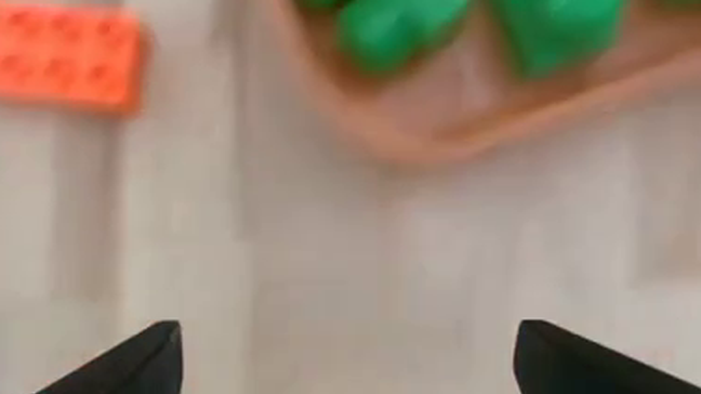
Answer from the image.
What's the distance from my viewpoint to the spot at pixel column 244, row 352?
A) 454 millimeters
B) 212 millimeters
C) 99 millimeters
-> B) 212 millimeters
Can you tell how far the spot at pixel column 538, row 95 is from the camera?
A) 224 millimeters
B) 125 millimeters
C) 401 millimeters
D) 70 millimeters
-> A) 224 millimeters
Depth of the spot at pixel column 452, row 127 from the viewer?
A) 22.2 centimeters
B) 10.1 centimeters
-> A) 22.2 centimeters
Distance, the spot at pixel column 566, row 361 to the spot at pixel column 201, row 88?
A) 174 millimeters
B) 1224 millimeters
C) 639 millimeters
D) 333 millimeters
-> A) 174 millimeters
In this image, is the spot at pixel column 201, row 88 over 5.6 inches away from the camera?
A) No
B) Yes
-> B) Yes
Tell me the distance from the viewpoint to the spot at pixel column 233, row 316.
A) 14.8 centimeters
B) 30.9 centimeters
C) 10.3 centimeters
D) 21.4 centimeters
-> D) 21.4 centimeters
